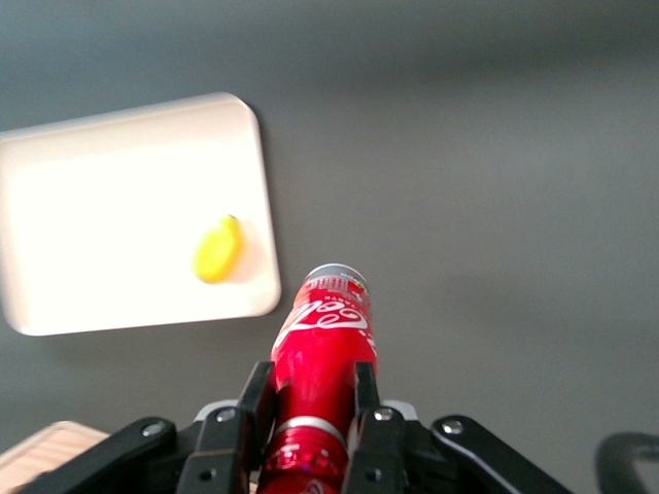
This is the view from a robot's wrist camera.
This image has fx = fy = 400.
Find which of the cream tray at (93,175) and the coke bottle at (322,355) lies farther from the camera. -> The cream tray is the farther one.
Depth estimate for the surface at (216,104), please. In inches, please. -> Somewhere near 18.9 in.
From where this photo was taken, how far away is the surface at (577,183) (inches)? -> About 17.5 in.
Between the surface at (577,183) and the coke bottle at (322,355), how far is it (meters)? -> Looks like 0.421 m.
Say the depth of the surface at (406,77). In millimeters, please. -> The surface at (406,77) sits about 454 mm away.
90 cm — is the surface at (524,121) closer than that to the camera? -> yes
